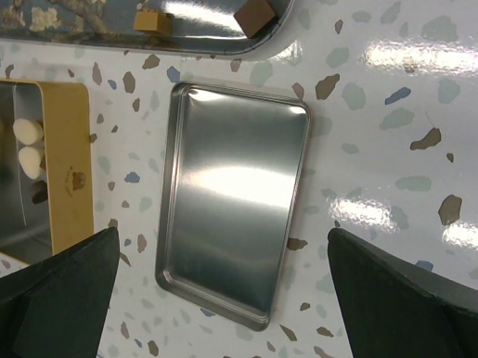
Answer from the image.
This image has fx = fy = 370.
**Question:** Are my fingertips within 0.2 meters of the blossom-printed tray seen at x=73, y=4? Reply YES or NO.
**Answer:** NO

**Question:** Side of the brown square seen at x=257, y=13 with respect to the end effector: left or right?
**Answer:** Right, I think.

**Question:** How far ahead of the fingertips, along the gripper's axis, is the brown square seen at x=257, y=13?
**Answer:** Roughly 164 millimeters.

